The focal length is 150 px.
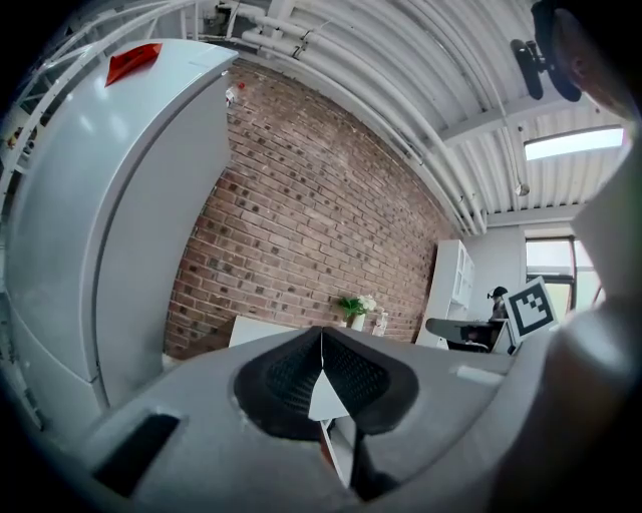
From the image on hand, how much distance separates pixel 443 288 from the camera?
1.320 metres

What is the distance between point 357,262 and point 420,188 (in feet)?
4.288

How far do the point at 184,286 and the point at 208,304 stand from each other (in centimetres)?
15.5

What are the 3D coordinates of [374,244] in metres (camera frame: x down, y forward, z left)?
(-0.046, 1.140, -0.419)

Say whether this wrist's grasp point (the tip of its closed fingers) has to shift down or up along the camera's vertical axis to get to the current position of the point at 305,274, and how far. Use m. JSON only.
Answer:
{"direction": "down", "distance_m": 0.085}

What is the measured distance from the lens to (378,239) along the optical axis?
45.72 inches

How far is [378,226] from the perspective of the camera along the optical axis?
1163 millimetres

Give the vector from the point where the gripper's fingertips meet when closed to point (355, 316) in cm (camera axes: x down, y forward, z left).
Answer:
(41.0, 89.5, -23.7)

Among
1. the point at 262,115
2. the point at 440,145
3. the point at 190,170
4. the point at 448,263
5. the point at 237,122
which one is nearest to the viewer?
the point at 190,170

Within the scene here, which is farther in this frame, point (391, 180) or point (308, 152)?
point (391, 180)

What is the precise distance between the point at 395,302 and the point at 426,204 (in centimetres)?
122.2

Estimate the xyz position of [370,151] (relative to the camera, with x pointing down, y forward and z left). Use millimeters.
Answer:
(-883, 1164, -441)

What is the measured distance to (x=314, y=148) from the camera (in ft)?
3.030

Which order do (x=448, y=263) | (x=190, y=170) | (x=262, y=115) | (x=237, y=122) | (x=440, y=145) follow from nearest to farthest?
1. (x=190, y=170)
2. (x=237, y=122)
3. (x=262, y=115)
4. (x=440, y=145)
5. (x=448, y=263)

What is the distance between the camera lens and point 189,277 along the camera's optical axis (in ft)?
2.004

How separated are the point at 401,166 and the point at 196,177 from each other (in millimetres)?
1729

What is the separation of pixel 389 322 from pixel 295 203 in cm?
126.5

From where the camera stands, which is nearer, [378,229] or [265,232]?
[265,232]

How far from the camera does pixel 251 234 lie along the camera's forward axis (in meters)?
0.756

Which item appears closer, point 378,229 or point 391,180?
point 378,229

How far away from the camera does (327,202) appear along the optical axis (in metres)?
0.961

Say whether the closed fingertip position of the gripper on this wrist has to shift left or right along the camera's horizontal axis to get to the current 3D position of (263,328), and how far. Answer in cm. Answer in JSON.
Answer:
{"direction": "left", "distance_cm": 30.2}

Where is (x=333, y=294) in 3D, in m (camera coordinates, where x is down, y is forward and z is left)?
(0.286, 0.972, -0.083)

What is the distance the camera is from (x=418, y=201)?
4.841 feet

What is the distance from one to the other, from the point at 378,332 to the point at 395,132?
1.744m

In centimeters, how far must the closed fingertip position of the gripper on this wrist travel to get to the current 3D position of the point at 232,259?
76.1

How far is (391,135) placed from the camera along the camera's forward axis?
1.175 metres
